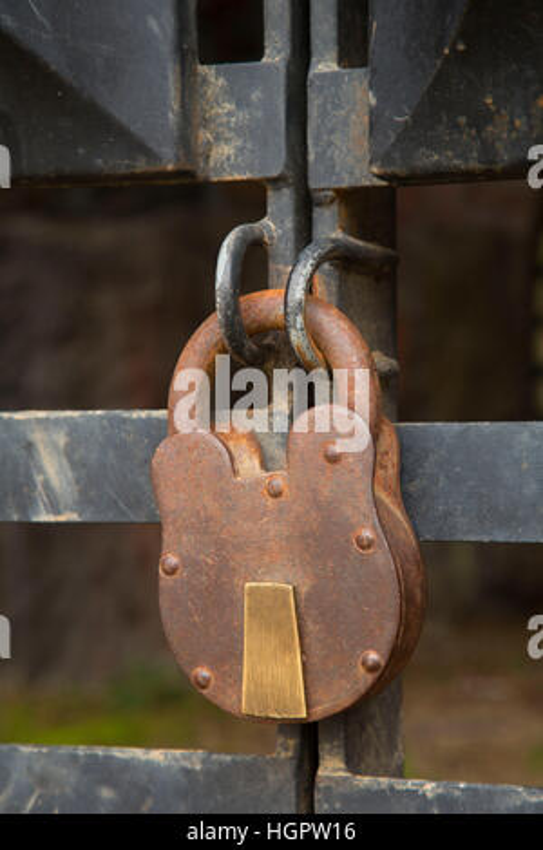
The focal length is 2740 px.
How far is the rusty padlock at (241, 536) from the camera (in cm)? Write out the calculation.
Edge pixels: (241, 238), (266, 717)
Real size ≈ 13.8 cm
Size in pixels = √((266 − 241)² + (717 − 238)²) = 480 px
Depth = focal length × real size ÷ size in pixels = 2740 × 13.8 ÷ 480 = 78.8 cm
